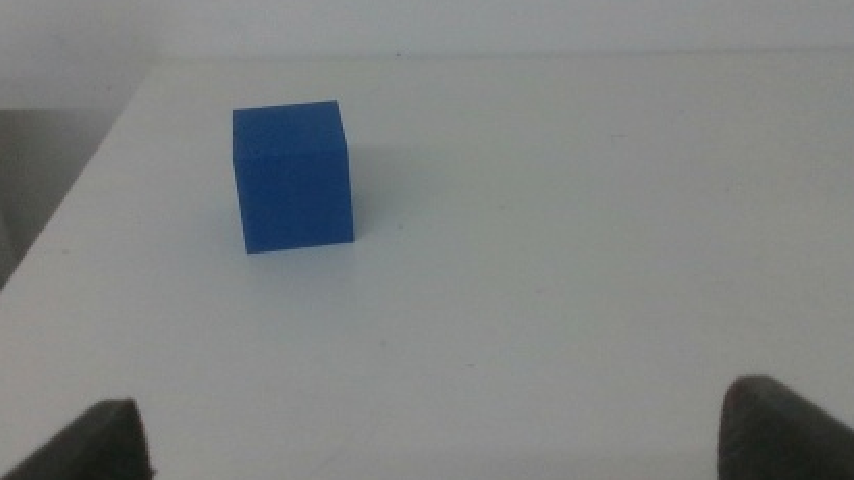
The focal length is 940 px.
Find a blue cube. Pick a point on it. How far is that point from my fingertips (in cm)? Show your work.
Where the fingertips would meet: pixel (442, 463), depth ≈ 11.9 cm
Blue cube: pixel (289, 138), depth ≈ 43.8 cm
Ahead = object depth - fingertip depth = 43.8 - 11.9 = 31.9 cm
Right of the fingertips ≈ -6.0 cm
Down from the fingertips ≈ -6.9 cm
Straight-line distance = √(ahead² + right² + down²) = √(31.9² + (-6.0)² + (-6.9)²) = 33.2 cm
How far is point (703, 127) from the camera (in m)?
0.546
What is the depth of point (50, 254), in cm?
46.1
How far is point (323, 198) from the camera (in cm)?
44.0
